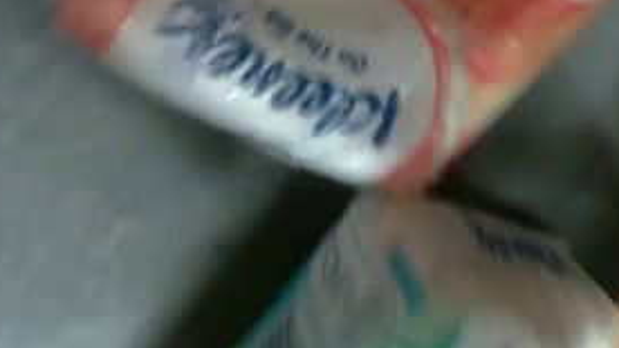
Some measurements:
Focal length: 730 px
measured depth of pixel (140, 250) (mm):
125
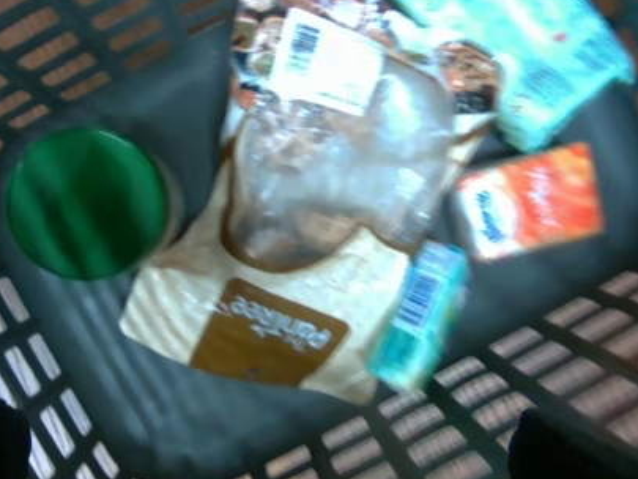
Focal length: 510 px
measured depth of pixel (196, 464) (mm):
300
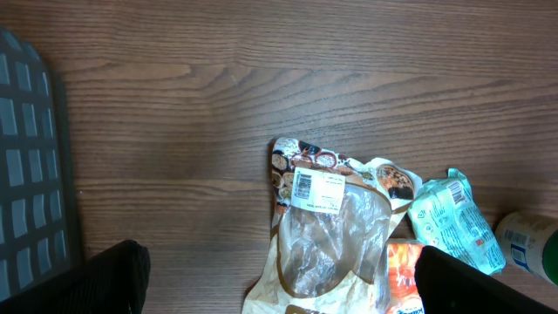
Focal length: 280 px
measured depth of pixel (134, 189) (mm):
300
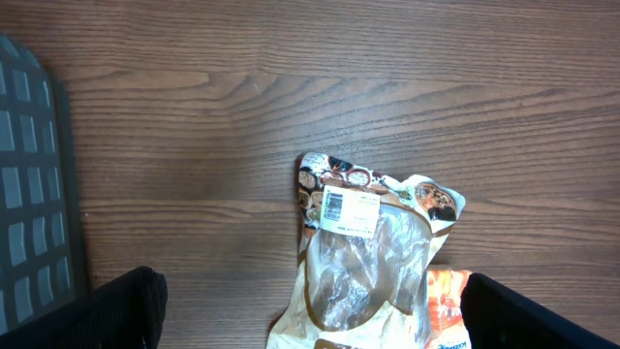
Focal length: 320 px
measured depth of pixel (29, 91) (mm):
227
